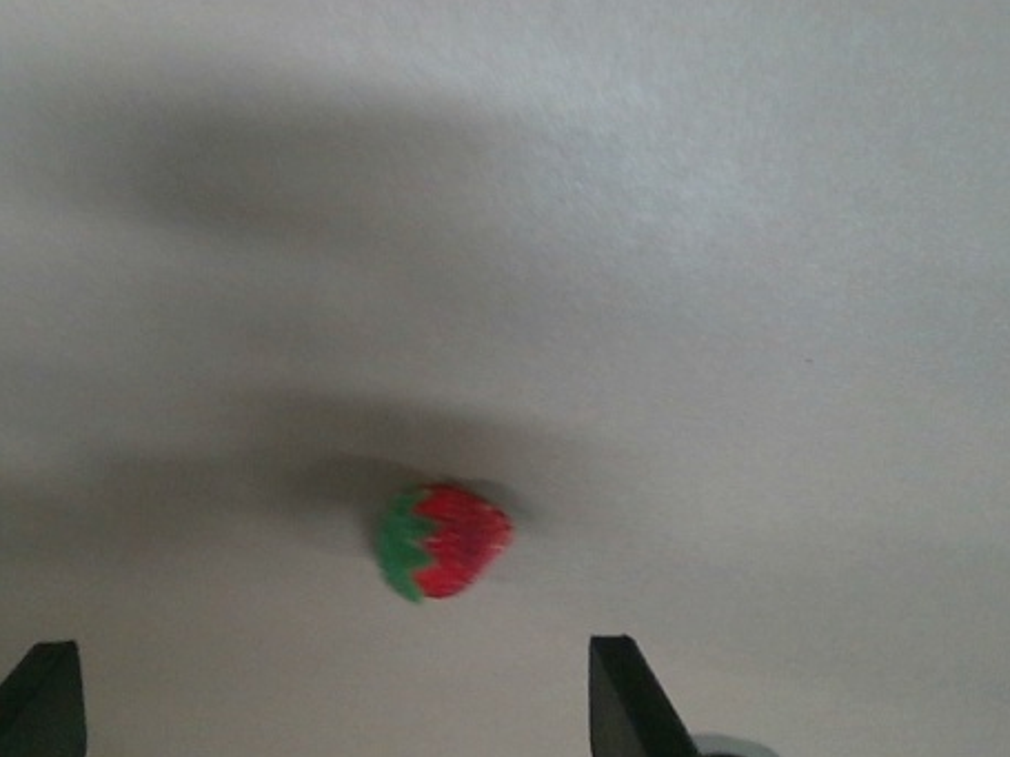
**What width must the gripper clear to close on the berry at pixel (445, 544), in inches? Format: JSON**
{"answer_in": 1.3}

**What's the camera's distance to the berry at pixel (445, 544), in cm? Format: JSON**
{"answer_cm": 21.9}

